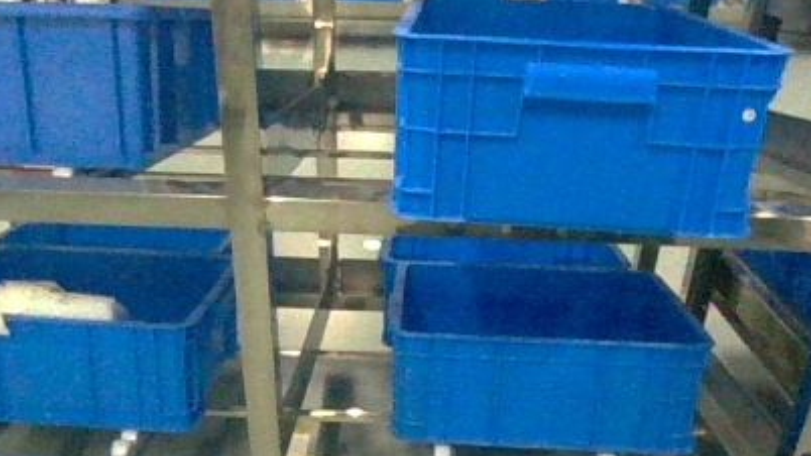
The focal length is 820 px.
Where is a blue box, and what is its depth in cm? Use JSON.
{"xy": [531, 109], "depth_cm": 66.9}
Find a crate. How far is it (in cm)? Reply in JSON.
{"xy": [513, 356], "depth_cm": 106.0}
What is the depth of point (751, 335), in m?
1.427
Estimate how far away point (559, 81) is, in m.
0.643
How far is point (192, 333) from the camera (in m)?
1.105
